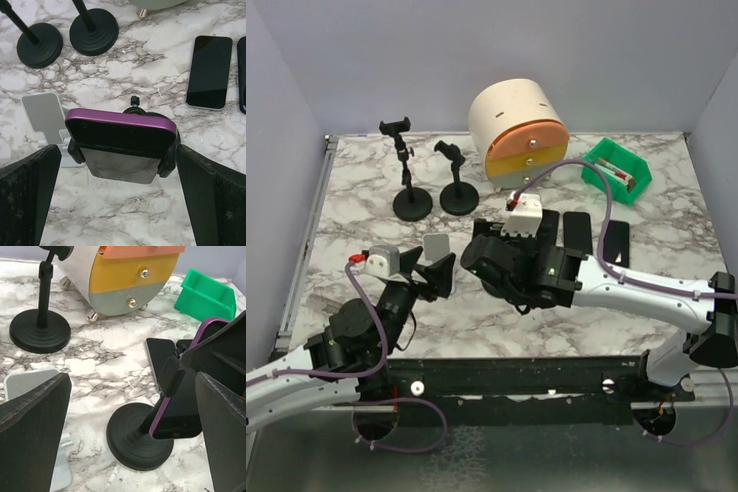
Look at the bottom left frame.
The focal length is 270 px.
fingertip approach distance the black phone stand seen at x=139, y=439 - 69 millimeters
